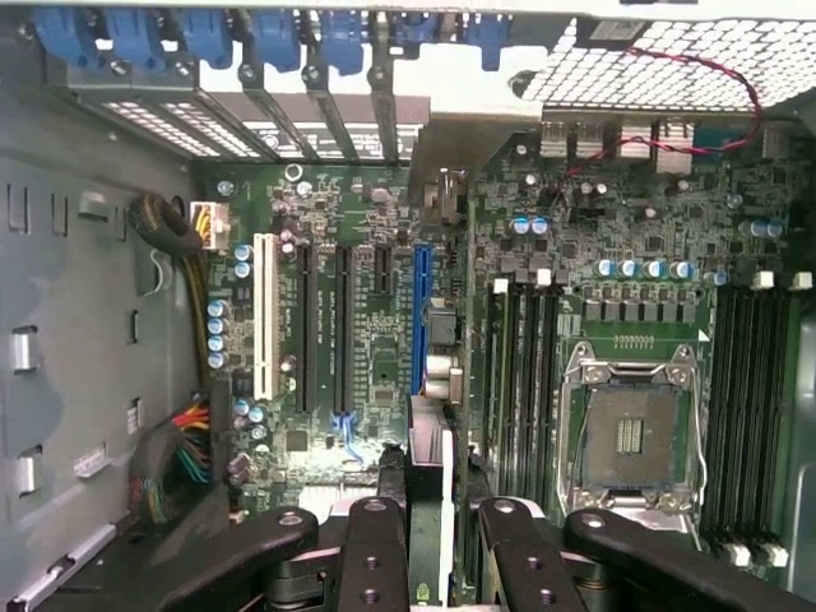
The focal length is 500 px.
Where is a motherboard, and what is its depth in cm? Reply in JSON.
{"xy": [619, 292], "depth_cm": 26.9}
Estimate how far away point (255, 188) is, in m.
0.26
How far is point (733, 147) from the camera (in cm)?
26.0
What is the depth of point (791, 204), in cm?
26.5
